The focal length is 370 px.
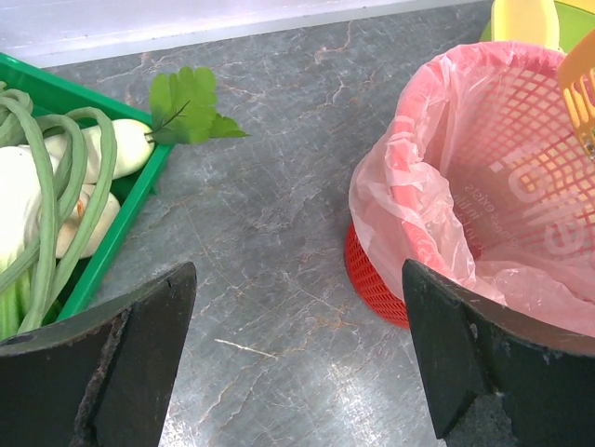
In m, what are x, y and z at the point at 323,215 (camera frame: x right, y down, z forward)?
(0.024, -0.011, 0.447)

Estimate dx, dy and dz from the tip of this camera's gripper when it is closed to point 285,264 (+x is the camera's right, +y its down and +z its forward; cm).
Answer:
(-1.8, 2.7, 26.9)

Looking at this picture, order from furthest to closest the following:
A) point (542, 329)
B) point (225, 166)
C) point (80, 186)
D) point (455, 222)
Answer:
point (225, 166) → point (80, 186) → point (455, 222) → point (542, 329)

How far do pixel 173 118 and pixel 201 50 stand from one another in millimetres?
191

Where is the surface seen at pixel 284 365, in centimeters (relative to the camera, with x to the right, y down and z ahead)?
(-1.9, 14.9, 38.5)

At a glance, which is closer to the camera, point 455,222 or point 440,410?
point 440,410

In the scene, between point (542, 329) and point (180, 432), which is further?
point (180, 432)

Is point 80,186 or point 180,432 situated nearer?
point 80,186

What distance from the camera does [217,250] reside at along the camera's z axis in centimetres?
40.7

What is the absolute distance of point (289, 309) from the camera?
1.325ft

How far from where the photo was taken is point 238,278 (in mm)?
402

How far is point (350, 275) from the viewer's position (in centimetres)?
41.7

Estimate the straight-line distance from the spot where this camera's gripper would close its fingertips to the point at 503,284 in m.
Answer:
0.21

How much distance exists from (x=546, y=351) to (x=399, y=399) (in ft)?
1.26

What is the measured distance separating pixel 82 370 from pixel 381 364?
1.252ft

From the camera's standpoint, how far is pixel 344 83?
517mm

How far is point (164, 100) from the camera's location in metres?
0.34

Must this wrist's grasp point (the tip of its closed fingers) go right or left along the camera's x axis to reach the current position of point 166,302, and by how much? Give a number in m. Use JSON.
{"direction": "left", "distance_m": 0.041}

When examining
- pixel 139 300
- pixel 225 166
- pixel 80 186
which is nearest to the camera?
pixel 139 300

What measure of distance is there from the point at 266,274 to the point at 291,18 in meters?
0.38

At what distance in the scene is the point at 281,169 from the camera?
454mm

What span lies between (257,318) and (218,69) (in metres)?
0.32

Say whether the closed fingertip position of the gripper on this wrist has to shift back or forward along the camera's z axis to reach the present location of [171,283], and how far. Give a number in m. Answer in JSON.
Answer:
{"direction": "back", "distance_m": 0.028}

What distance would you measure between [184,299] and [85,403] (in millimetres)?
62

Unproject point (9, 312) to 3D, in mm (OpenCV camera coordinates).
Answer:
(-229, 69, 281)

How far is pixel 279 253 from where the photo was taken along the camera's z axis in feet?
1.38

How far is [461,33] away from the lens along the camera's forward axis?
603 millimetres
